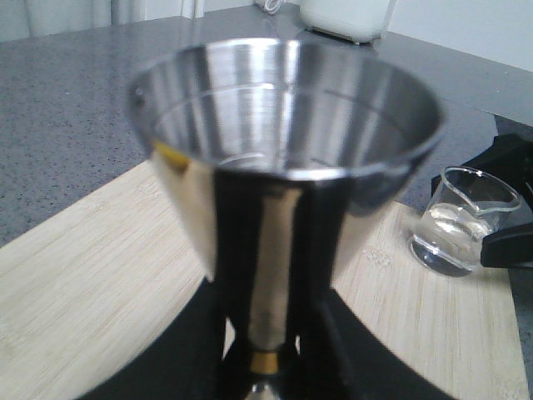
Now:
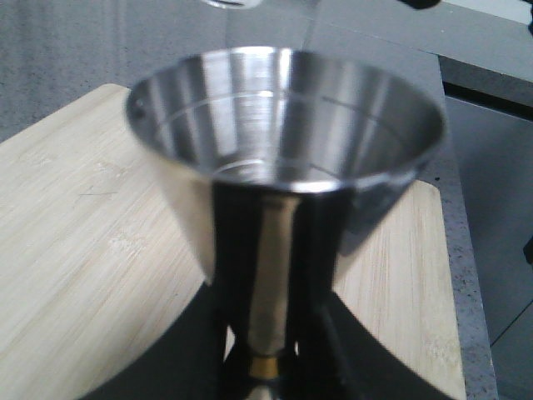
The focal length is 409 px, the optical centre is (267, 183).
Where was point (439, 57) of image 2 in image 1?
[495, 116]
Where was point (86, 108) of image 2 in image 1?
hidden
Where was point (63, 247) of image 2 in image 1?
[177, 266]
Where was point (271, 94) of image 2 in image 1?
moved
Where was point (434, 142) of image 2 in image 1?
on the gripper
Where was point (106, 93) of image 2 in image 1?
hidden
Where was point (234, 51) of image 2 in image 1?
moved
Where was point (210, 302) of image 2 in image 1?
on the gripper
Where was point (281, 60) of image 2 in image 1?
moved
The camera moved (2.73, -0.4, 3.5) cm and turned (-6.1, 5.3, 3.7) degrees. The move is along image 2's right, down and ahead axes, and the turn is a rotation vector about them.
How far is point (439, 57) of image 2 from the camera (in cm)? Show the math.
Same point in image 1: (495, 116)
Lens distortion: small
With the camera's turn undone = (495, 116) rotated by (6.1, -5.3, -3.7) degrees = (447, 61)
Parallax in x = 447 - 439 = 8 px, too small to triangulate
Depth by eye ≈ 70.7 cm
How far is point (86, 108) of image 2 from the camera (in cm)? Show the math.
Same point in image 1: hidden, so can't triangulate
Depth by eye ≈ 30.2 cm
